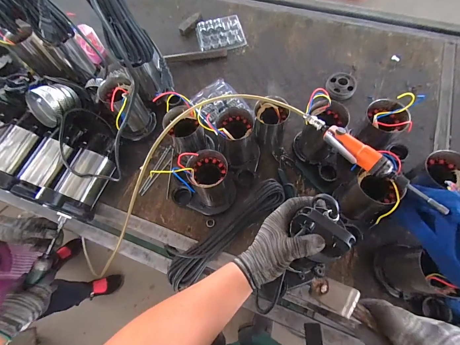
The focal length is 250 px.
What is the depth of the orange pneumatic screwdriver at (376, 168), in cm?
49.8
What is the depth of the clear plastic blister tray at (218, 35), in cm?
93.0
